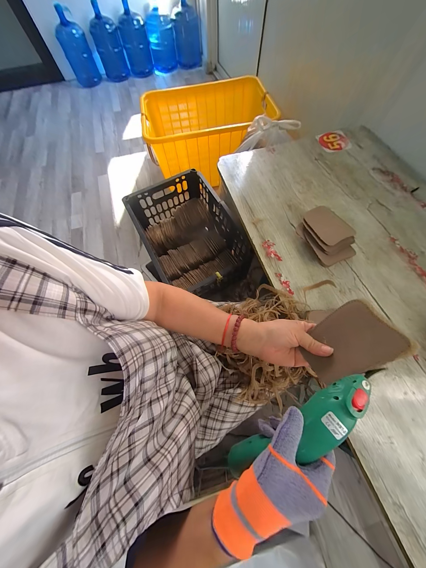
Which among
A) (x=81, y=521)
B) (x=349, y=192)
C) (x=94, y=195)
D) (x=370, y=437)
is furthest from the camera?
(x=94, y=195)

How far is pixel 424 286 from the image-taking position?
466 millimetres

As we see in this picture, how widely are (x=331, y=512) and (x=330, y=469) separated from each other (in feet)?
2.738

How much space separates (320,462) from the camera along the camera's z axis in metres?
0.209

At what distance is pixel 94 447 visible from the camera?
0.168 m

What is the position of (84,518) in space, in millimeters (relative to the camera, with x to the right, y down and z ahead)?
(-99, 180, 145)

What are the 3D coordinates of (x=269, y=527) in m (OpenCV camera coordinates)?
(0.057, 0.248, 0.191)

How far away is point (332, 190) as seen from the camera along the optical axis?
59.6cm

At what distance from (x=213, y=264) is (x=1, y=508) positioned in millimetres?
744

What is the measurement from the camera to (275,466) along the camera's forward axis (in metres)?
0.199

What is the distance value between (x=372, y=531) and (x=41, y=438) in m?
1.149

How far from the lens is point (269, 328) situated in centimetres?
29.7

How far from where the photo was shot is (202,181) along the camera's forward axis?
0.771 meters

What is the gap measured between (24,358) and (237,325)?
249mm

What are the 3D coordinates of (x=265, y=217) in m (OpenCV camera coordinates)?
(0.158, -0.197, 0.560)

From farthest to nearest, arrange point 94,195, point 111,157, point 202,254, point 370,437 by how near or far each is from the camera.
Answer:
point 111,157 → point 94,195 → point 202,254 → point 370,437

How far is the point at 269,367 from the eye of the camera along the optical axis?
38.2cm

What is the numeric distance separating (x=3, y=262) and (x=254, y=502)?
1.059 feet

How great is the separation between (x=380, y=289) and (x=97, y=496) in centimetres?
61.7

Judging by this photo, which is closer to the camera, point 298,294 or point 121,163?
point 298,294

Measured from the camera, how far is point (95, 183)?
1540 millimetres

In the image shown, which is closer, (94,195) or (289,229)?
(289,229)

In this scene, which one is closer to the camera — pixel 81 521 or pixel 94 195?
pixel 81 521
